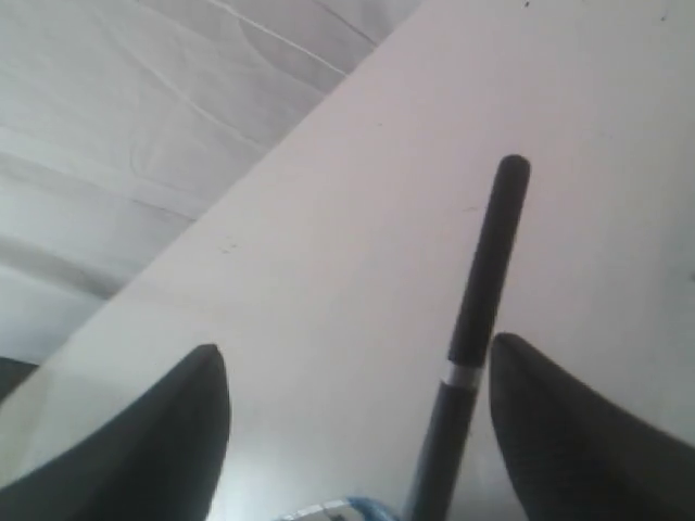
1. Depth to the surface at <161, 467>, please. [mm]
84 millimeters
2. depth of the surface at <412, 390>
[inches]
8.1 inches
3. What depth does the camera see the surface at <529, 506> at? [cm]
10.0 centimeters
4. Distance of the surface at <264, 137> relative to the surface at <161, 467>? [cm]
54.8 centimeters
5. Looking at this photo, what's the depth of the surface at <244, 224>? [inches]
17.2 inches
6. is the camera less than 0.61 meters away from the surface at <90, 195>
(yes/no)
no
